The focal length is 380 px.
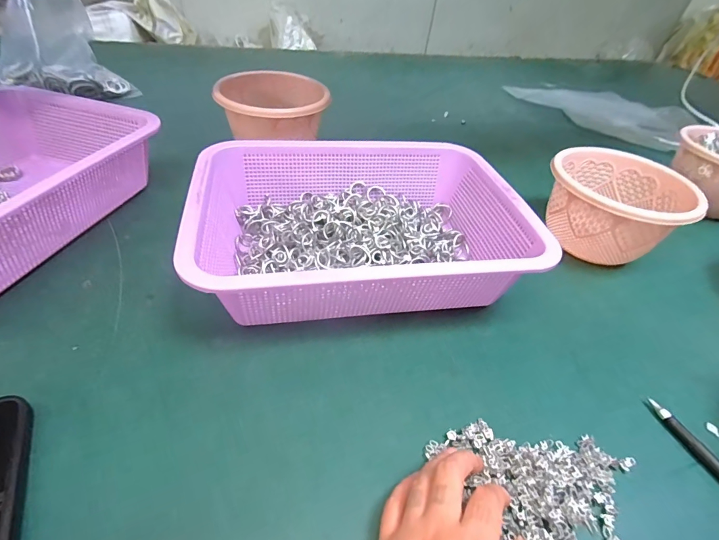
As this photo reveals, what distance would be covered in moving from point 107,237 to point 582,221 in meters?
0.493

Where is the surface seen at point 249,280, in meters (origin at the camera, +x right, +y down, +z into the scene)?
(-0.073, 0.007, 0.249)

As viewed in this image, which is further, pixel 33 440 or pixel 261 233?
pixel 261 233

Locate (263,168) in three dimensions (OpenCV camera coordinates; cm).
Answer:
(-10.5, -10.9, 41.4)

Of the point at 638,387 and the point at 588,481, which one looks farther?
the point at 638,387

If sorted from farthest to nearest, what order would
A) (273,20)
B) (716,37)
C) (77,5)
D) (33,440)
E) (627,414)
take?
(716,37)
(273,20)
(77,5)
(627,414)
(33,440)

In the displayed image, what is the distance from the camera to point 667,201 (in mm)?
423

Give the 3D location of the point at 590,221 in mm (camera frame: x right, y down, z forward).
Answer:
(237, -49, 391)

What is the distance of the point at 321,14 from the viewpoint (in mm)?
1671

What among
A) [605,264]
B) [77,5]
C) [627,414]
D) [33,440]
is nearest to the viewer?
[33,440]

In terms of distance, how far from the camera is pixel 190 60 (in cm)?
73.6

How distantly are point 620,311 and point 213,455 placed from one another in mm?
390

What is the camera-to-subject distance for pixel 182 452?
0.242 m

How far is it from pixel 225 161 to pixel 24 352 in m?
0.233

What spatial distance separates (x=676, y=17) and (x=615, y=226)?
233.3 centimetres

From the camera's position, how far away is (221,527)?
21.5 cm

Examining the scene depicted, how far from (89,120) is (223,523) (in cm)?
46.0

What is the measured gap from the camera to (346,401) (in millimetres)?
279

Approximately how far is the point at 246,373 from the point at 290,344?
0.137 ft

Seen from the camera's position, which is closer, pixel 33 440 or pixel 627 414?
pixel 33 440

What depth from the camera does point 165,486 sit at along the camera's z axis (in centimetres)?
22.7

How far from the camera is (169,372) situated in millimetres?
287

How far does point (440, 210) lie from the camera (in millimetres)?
462
